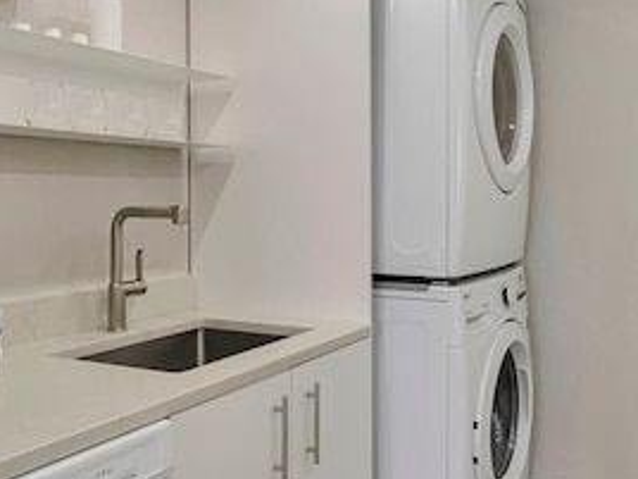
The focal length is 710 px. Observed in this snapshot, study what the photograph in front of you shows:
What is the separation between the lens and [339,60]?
205 centimetres

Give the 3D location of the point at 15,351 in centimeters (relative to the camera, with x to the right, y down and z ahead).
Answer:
(-71, 26, 182)

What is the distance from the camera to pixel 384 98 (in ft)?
6.84

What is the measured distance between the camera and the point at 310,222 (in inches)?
84.1

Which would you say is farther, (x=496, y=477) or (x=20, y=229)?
(x=496, y=477)

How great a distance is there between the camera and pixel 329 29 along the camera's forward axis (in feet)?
6.76

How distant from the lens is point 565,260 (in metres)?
2.64

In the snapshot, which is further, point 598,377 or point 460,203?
point 598,377

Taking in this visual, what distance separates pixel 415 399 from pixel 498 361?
13.0 inches

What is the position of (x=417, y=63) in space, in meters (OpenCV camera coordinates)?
(0.29, -0.52, 2.01)

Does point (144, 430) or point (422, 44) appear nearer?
point (144, 430)

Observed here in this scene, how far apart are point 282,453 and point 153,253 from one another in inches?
34.0

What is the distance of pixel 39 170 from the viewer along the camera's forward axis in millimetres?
1953

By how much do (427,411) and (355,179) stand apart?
0.70m

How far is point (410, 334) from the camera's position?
2062mm

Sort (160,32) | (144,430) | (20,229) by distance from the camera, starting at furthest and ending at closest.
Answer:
(160,32) > (20,229) > (144,430)

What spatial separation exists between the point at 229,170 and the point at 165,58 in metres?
0.40

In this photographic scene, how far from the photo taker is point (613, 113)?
2.52 meters

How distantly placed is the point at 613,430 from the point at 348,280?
128 centimetres

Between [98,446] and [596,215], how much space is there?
198cm

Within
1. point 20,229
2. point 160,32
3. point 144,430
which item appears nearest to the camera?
point 144,430

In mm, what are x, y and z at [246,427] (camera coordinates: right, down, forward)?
(-145, 397, 1575)

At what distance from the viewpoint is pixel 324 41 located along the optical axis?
2.07m
